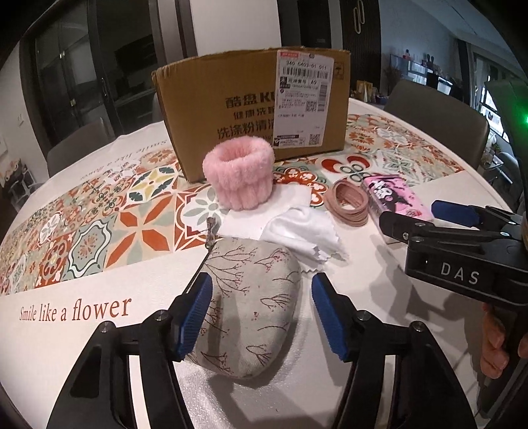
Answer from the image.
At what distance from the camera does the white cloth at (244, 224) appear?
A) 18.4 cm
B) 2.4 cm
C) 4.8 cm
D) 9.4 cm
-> A) 18.4 cm
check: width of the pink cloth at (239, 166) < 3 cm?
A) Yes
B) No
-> B) No
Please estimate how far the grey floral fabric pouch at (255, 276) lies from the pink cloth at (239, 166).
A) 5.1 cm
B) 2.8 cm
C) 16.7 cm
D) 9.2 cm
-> D) 9.2 cm
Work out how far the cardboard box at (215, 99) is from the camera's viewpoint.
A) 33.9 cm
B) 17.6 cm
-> B) 17.6 cm
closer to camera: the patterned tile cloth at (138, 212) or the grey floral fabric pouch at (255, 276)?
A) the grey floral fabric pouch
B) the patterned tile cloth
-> A) the grey floral fabric pouch
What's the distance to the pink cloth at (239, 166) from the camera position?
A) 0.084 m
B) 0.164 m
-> B) 0.164 m
